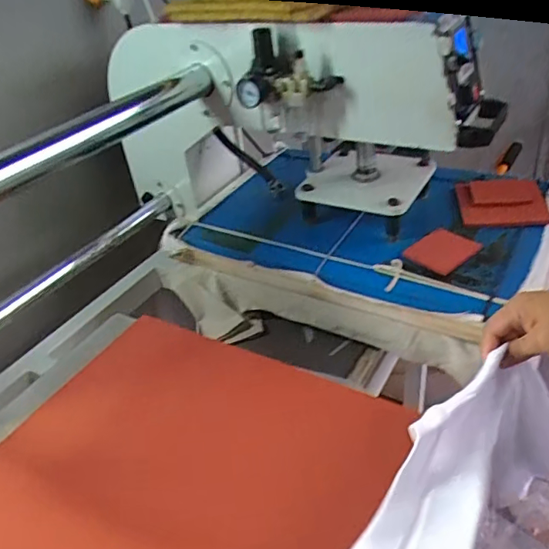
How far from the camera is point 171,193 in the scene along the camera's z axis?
102.4cm

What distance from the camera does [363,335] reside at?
31.84 inches

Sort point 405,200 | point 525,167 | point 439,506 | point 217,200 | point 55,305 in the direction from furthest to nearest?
point 525,167 > point 217,200 > point 55,305 > point 405,200 > point 439,506

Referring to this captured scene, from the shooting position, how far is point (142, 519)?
1.758 ft

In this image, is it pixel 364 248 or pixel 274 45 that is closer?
pixel 274 45

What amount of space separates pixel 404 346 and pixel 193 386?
32.1 centimetres

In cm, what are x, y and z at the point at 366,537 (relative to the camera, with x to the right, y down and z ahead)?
(7.5, 21.5, 41.8)

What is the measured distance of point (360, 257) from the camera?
0.80 m

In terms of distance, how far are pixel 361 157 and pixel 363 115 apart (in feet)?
0.48

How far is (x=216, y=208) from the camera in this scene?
3.138ft

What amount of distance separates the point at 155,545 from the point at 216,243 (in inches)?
19.02

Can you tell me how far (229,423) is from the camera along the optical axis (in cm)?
66.0

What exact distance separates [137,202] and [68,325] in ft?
0.94

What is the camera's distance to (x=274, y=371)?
72.4cm

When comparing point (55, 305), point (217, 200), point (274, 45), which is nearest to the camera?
point (274, 45)

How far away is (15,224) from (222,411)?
53.8 centimetres

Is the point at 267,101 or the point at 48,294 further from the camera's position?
the point at 48,294

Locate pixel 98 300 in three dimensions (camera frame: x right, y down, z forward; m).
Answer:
(-0.340, 0.050, 0.985)

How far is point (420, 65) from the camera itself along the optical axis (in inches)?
29.62

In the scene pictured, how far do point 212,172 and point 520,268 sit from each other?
0.60m

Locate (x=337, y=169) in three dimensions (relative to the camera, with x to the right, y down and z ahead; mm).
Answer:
(112, -188, 912)

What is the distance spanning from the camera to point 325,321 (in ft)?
2.69

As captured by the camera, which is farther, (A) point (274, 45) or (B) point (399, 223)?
(B) point (399, 223)
